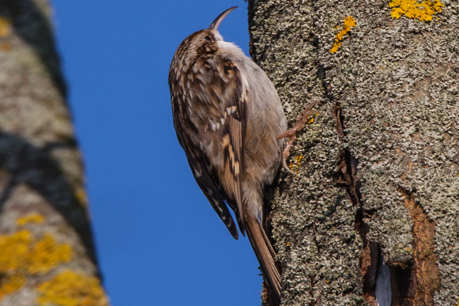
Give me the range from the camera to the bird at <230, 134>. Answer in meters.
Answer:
0.341 meters
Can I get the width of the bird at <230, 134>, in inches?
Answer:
1.6 inches
